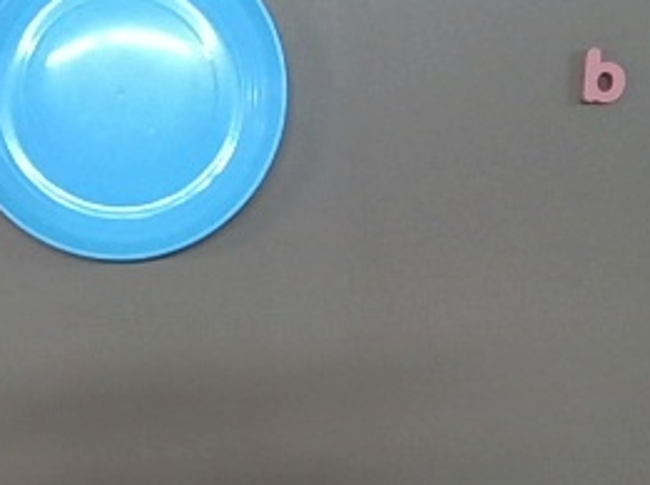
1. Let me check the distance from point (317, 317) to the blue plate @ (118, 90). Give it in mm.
187 millimetres.
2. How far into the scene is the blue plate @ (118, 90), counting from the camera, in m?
0.572 metres.
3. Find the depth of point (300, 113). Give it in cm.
60.0 centimetres.
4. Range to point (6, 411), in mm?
587 millimetres.
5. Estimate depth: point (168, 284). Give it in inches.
23.5 inches.
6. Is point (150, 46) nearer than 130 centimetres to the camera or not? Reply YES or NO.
YES.
